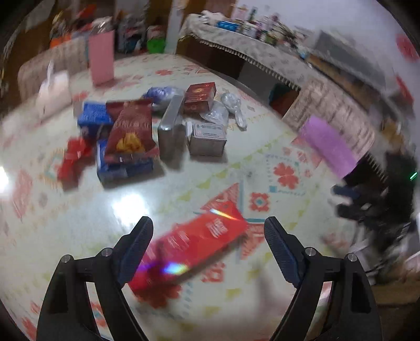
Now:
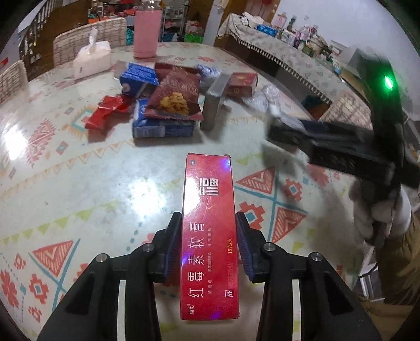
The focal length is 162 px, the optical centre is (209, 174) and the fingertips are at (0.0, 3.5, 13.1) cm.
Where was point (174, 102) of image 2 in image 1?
[129, 144]
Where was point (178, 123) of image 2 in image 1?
[137, 162]
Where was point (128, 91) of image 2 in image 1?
[88, 134]
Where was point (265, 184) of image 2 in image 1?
[229, 203]
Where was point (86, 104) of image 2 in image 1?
[55, 148]
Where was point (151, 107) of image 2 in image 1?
[109, 153]
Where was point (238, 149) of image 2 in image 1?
[199, 174]
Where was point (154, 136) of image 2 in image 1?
[118, 178]
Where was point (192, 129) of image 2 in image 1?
[151, 164]
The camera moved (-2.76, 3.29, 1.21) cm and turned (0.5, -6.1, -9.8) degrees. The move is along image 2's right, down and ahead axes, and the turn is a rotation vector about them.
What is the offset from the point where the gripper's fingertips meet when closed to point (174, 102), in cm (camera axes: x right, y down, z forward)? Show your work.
Same point in image 1: (129, 144)
Lens distortion: large, but it has little effect on this depth
With the camera's turn undone = (129, 144) rotated by (-0.5, 6.1, 9.8) degrees = (155, 136)
Disparity in y = 136 - 102 = 34 px
Pixels from centre = 136 - 174 = -38 px
Depth = (focal length · move down - pixels from centre · move ahead) / disparity = (162 · 3.29 - (-38) · 1.21) / 34 = (532.98 - (-45.98)) / 34 = 578.96 / 34 = 17.0 cm
Right of the camera ≈ -4.0 cm
Down from the camera ≈ -8.3 cm
From the fingertips = (right, down, depth) - fingertips = (-4.0, -8.3, 17.0) - (0.0, 3.5, 13.1) = (-4.0, -11.8, 3.9) cm
Between the fingers? no
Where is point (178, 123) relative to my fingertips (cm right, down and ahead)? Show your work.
Same point in image 1: (137, 162)
Lens distortion: small
With the camera's turn undone = (137, 162) rotated by (-0.5, 6.1, 9.8) degrees = (160, 154)
Disparity in y = 154 - 123 = 31 px
Pixels from centre = 154 - 174 = -20 px
Depth = (focal length · move down - pixels from centre · move ahead) / disparity = (162 · 3.29 - (-20) · 1.21) / 31 = (532.98 - (-24.2)) / 31 = 557.18 / 31 = 18.0 cm
Right of the camera ≈ -3.5 cm
Down from the camera ≈ -6.0 cm
From the fingertips = (right, down, depth) - fingertips = (-3.5, -6.0, 18.0) - (0.0, 3.5, 13.1) = (-3.5, -9.5, 4.9) cm
Between the fingers? no
